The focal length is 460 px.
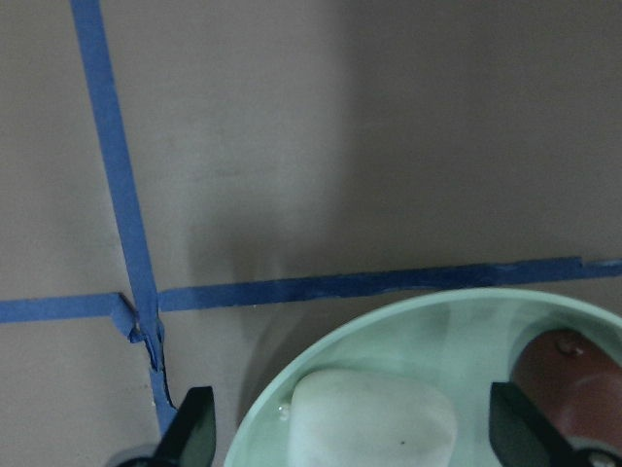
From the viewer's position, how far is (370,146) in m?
0.176

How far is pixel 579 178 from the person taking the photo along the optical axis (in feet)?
0.589

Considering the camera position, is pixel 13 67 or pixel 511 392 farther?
pixel 13 67

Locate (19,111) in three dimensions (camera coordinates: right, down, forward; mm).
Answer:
(-113, -46, 171)

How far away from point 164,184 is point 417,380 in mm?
135

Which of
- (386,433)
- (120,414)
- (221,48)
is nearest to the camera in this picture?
(221,48)

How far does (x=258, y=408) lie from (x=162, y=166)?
0.104 metres

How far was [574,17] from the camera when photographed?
0.162 meters

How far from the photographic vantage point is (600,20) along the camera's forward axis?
0.162m

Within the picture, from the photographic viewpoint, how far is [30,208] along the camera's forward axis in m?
0.182

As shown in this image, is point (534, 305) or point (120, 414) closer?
point (534, 305)

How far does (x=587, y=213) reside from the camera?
7.24 inches

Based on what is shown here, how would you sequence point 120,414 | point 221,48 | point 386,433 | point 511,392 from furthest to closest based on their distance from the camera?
point 120,414, point 386,433, point 221,48, point 511,392

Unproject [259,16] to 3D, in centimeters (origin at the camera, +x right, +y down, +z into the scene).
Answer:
(-2.1, -7.7, 16.2)

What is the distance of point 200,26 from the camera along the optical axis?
0.163 meters

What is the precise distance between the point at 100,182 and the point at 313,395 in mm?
121

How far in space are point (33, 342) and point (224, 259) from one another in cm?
9.6

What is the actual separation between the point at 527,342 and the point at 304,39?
15.0 centimetres

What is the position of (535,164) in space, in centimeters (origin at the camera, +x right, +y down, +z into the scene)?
(8.5, -2.7, 17.8)

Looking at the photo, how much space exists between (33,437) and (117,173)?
0.453 feet

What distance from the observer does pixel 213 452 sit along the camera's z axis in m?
0.135

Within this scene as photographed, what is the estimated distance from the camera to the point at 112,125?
0.173 meters

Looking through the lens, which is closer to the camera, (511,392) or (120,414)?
(511,392)
